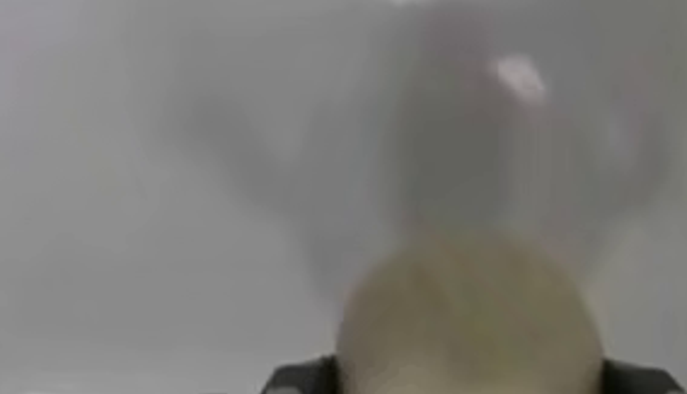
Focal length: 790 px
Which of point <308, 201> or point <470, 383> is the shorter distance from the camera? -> point <470, 383>
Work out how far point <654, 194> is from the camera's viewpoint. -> 29.2 cm
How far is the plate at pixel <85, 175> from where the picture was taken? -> 29.9 cm
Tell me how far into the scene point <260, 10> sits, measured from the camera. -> 29.6 cm
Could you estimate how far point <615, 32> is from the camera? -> 29.8 cm
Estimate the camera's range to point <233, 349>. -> 29.9 cm
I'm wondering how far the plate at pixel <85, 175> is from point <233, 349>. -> 8.3 cm
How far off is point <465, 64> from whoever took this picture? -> 29.5 cm
